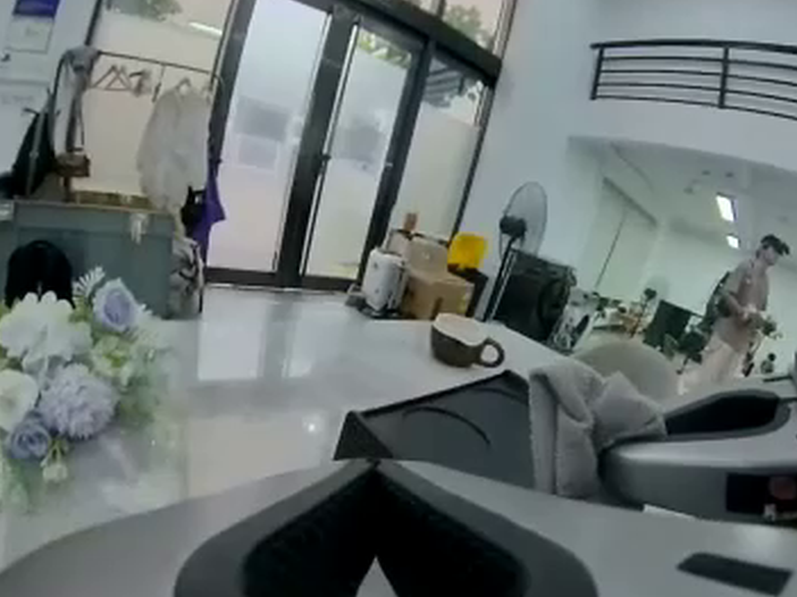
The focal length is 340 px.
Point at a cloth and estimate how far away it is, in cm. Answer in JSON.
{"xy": [584, 414], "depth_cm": 14.2}
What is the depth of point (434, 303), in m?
2.668
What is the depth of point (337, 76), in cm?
249.4
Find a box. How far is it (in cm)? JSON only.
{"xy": [432, 293], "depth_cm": 264.6}
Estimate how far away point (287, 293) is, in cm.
290.9
